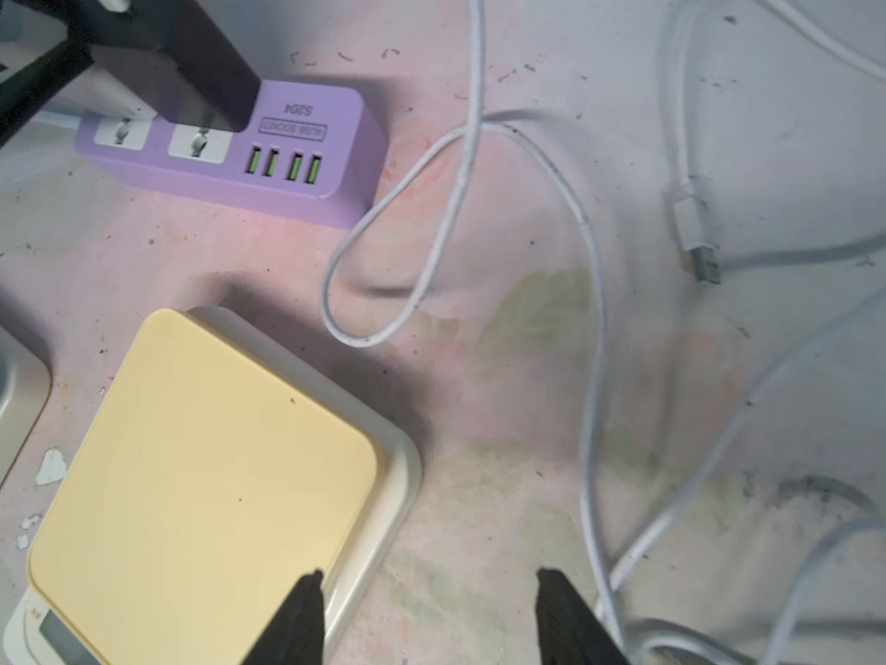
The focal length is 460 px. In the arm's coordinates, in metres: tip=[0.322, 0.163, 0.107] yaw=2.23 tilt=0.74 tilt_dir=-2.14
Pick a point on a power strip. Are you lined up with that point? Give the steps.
Power strip: pixel (253, 192)
Spot straight below the gripper: (491, 519)
Error right in the picture ≈ -0.101 m
Error up in the picture ≈ 0.130 m
Picture right, in the arm's axes = (cos(yaw), sin(yaw)) = (cos(2.23), sin(2.23)) = (-0.612, 0.790)
Picture up, in the arm's axes = (-sin(yaw), cos(yaw)) = (-0.790, -0.612)
Move = error right · picture right + error up · picture up = -0.101 · (-0.612, 0.790) + 0.130 · (-0.790, -0.612) = (-0.041, -0.159) m
Goal = tip + move = (0.322, 0.163) + (-0.041, -0.159) = (0.281, 0.004) m
Distance to move = √((-0.041)² + (-0.159)²) = 0.164 m
Lined up (within 0.02 m)? 0.164 ≥ 0.02, so no
